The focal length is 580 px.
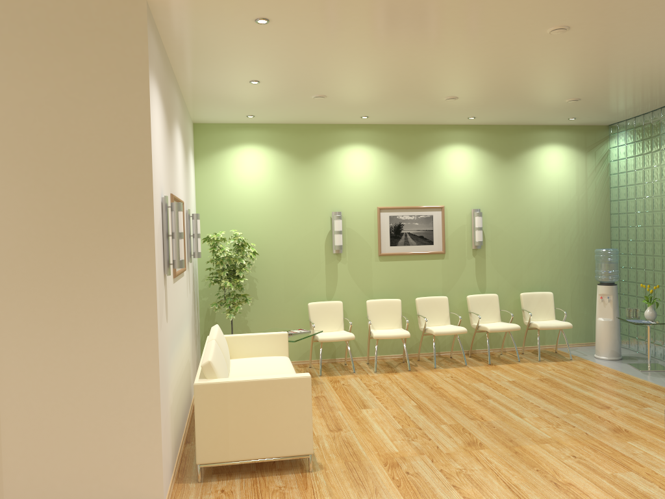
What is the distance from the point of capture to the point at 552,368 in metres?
7.47

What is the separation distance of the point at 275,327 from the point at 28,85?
499 centimetres

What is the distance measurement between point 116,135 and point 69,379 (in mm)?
1587

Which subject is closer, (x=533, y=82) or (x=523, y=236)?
(x=533, y=82)

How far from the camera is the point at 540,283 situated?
28.3ft

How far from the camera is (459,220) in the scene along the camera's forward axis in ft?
27.6

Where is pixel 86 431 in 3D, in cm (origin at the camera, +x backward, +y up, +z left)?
(-370, -117, 158)

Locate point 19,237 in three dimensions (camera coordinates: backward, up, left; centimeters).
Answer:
(-361, 8, 196)

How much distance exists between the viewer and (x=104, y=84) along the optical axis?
12.1 ft

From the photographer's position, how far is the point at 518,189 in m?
8.54

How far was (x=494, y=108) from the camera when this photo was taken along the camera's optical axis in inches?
287

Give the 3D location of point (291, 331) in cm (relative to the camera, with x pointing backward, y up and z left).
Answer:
(-706, -101, 50)

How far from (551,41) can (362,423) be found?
12.4ft

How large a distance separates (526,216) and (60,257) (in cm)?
677

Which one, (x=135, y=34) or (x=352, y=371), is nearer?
(x=135, y=34)

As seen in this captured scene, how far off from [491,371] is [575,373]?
1.02 m

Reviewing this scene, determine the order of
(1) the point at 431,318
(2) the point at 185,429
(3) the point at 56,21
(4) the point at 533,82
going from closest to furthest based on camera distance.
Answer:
(3) the point at 56,21 < (2) the point at 185,429 < (4) the point at 533,82 < (1) the point at 431,318

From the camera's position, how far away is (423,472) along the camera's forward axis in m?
4.33

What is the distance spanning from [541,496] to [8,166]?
13.4ft

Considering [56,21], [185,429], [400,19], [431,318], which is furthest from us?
[431,318]

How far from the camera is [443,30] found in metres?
4.43

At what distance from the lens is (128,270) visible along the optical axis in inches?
147

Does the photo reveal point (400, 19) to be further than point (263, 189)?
No
